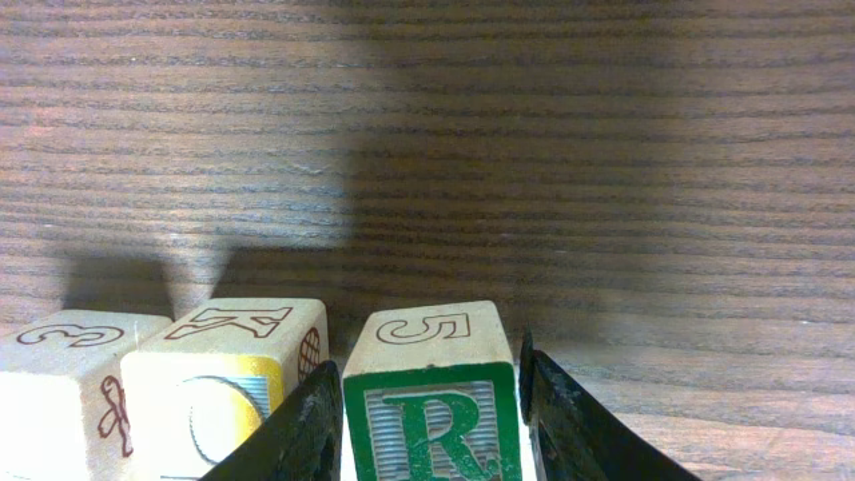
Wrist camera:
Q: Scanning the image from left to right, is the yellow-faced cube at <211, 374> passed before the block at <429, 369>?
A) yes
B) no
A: A) yes
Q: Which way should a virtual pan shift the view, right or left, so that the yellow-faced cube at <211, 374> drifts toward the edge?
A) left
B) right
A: B) right
